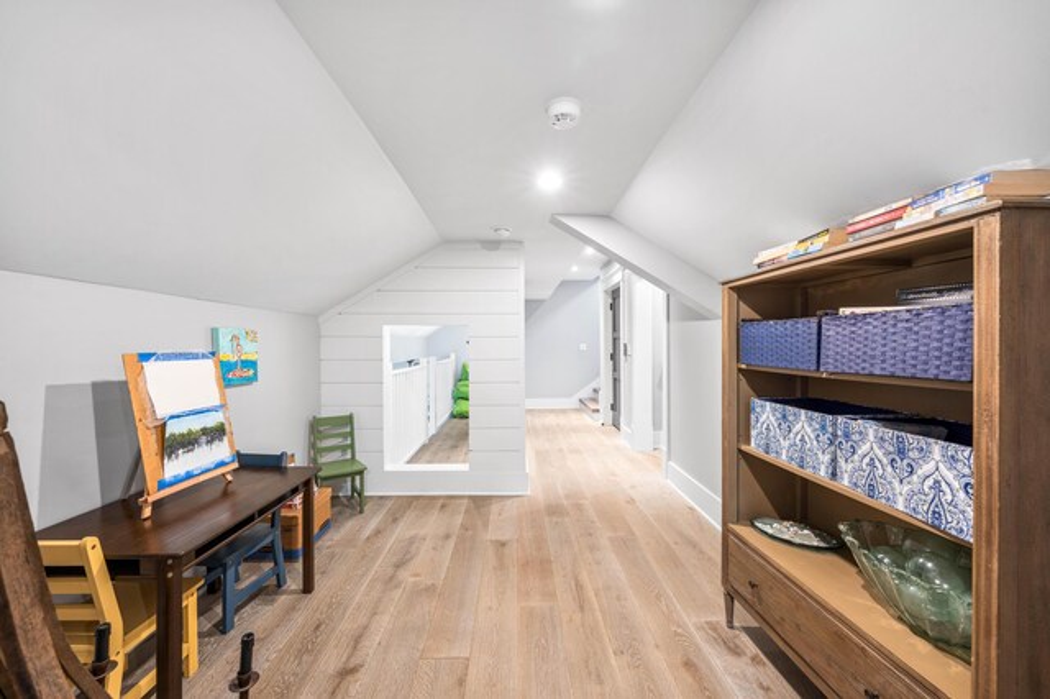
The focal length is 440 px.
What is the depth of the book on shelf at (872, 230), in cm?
137.2
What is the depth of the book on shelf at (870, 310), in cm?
145.5
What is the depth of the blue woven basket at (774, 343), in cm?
184.3
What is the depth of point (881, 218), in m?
1.354
